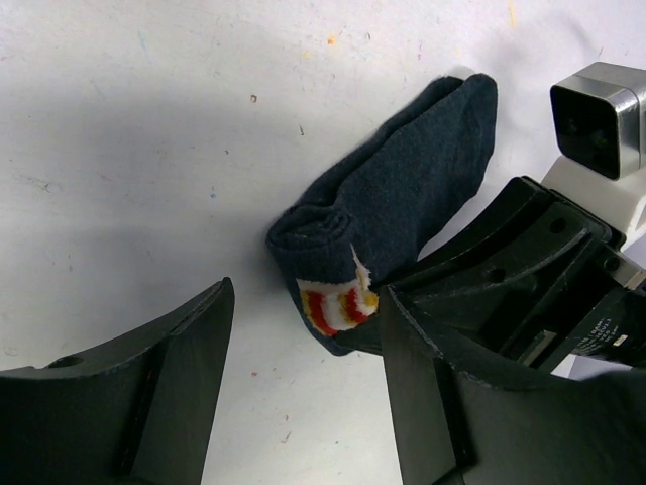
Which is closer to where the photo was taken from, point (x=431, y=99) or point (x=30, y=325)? point (x=30, y=325)
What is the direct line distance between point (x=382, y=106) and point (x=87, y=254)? 0.143 m
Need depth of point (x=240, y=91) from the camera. 0.146 m
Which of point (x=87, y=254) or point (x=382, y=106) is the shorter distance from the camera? point (x=87, y=254)
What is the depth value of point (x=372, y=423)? 0.278 m
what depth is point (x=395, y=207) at 0.207 m
